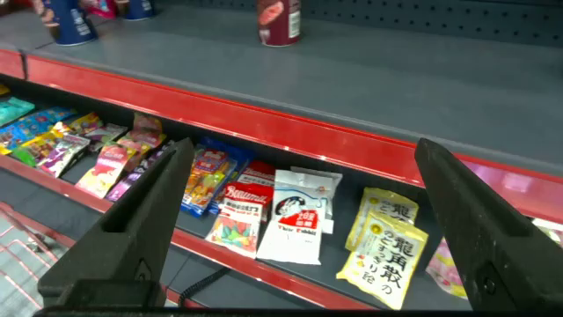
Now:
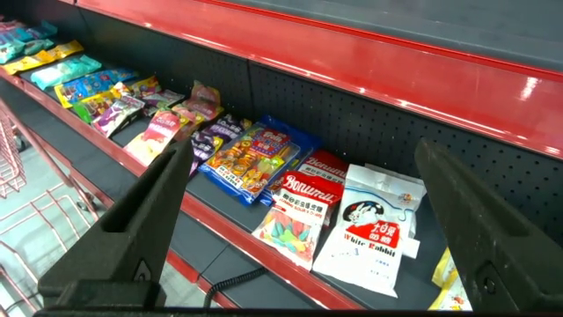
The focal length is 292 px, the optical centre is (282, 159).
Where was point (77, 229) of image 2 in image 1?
[34, 270]
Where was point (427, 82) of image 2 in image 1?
[278, 130]
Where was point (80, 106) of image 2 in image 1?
[21, 151]
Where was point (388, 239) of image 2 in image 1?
[310, 223]
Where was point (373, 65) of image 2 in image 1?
[249, 122]
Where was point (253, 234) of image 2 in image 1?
[206, 239]
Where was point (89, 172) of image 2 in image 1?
[35, 212]
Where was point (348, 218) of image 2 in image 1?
[279, 213]
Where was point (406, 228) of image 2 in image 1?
[323, 212]
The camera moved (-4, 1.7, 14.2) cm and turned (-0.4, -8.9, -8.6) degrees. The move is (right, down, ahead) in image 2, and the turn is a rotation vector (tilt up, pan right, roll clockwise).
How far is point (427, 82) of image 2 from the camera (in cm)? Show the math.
Same point in image 1: (278, 130)
Lens distortion: small
Without the rotation = (278, 130) rotated by (0.4, 8.9, 8.6) degrees = (328, 131)
Parallax in x = 328 - 427 = -99 px
Pixels from centre = 328 - 282 = 46 px
Depth = (focal length * move right - pixels from centre * move ahead) / parallax = (292 * (-4) - 46 * 14.2) / (-99) = (-1168 - 653.2) / (-99) = -1821.2 / (-99) = 18.4 cm
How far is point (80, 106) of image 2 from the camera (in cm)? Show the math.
Same point in image 1: (21, 151)
Lens distortion: small
Without the rotation = (21, 151) rotated by (0.4, 8.9, 8.6) degrees = (97, 118)
Parallax in x = 97 - 80 = 17 px
Pixels from centre = 97 - 282 = -185 px
Depth = (focal length * move right - pixels from centre * move ahead) / parallax = (292 * (-4) - (-185) * 14.2) / 17 = (-1168 - (-2627)) / 17 = 1459 / 17 = 85.8 cm
